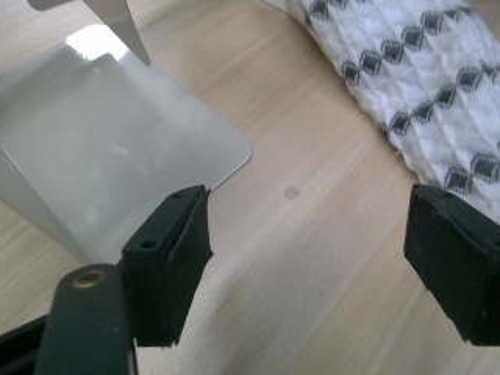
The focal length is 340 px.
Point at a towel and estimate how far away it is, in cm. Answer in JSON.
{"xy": [460, 100], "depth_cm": 14.5}
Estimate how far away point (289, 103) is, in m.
0.178
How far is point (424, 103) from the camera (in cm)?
15.5
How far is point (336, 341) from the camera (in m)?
0.123
